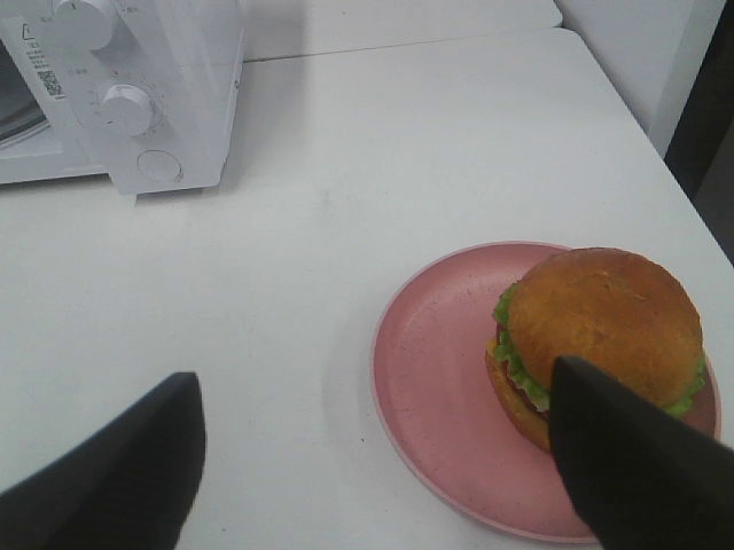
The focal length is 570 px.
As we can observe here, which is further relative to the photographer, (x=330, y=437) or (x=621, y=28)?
(x=621, y=28)

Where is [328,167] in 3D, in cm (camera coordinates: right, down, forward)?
(-3.7, -8.3, 55.9)

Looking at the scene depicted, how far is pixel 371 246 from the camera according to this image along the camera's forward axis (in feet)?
1.586

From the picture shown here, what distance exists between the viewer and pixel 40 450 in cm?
38.5

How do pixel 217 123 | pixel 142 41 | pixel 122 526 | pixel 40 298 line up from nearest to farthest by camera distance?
pixel 122 526 → pixel 142 41 → pixel 40 298 → pixel 217 123

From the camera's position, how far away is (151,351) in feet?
1.411

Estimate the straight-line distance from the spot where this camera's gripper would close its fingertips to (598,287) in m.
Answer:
0.192

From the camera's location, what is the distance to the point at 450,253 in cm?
47.2

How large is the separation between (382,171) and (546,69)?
0.802 feet

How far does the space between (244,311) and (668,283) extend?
0.296 metres

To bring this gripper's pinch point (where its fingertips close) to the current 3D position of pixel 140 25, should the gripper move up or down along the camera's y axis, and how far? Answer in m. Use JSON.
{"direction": "up", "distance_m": 0.201}

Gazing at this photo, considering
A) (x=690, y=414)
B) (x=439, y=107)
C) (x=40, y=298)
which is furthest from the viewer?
(x=439, y=107)

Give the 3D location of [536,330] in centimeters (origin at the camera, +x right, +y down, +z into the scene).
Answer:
(8.4, 3.9, 28.3)

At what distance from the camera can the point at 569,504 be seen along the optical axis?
0.321m

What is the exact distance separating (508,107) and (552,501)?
1.336 ft

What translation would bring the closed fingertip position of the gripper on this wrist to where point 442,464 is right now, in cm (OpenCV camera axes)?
(4.0, 8.8, 22.9)

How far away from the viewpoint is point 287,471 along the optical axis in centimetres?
36.0

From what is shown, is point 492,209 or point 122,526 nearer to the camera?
point 122,526

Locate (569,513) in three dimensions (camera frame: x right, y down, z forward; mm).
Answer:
(111, 144, 317)

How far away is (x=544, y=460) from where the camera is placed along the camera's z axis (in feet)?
1.121

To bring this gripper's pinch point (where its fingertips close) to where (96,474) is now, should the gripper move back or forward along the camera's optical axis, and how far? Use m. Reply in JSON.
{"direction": "back", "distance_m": 0.037}

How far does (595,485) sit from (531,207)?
41.9 centimetres

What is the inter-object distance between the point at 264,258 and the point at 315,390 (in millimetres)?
136

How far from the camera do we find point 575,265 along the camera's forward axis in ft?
0.953

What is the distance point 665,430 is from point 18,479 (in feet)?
1.344

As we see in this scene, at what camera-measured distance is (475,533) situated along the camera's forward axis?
1.071ft

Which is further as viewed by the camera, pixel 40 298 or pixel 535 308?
pixel 40 298
